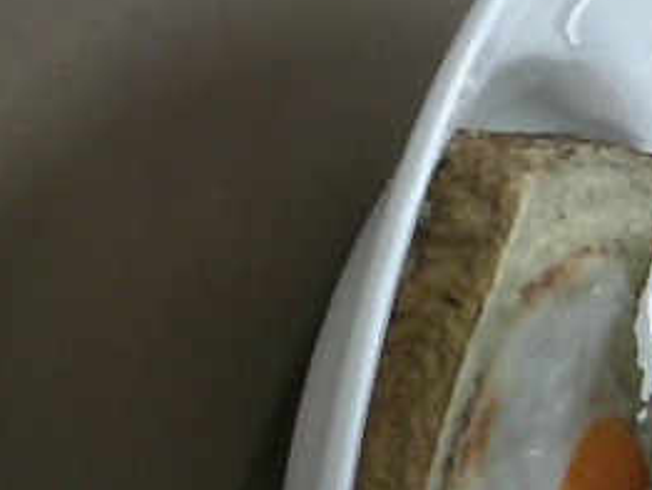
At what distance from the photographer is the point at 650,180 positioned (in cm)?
21.5

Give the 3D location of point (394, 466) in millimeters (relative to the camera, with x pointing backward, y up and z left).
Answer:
(-173, -32, -10)

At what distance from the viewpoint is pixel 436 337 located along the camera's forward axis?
176mm

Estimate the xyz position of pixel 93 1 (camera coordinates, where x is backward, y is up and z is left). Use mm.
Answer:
(-170, 37, 35)

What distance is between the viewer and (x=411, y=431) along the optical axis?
0.570 feet

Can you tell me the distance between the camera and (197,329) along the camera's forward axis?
19.3 centimetres

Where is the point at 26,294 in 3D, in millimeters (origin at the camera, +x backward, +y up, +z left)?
(-166, -7, 43)

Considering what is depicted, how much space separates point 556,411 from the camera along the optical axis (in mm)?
207

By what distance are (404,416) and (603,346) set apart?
55 mm

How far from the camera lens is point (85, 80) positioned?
6.69 inches

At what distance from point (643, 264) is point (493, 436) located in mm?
49

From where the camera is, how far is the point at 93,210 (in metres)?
0.17

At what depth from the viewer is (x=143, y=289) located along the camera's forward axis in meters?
0.18

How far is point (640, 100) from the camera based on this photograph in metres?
0.24
